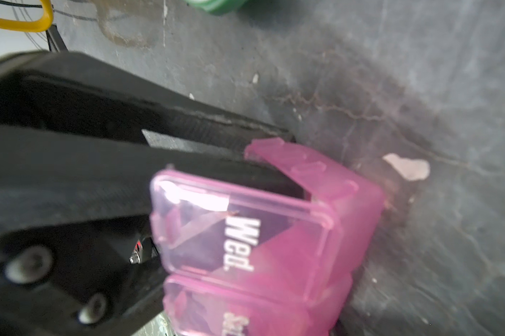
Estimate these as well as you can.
Is it true that the yellow mug at pixel (28, 26) is anywhere but the left half of the image? Return JSON. Answer: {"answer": "no"}
Left or right: which direction should I push the yellow mug at pixel (28, 26) to widen its gap from the photo's centre line? Return JSON. Answer: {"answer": "left"}
